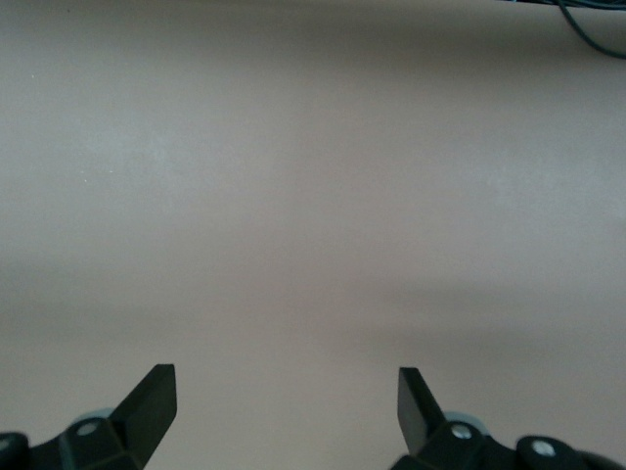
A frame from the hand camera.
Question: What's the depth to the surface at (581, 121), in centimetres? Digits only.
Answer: 53.0

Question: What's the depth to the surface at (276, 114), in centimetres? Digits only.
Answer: 52.8

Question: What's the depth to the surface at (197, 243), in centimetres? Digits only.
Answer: 54.0

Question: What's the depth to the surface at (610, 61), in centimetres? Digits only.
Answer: 52.4

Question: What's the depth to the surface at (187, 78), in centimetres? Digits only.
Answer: 52.5

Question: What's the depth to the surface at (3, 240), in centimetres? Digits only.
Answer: 53.9

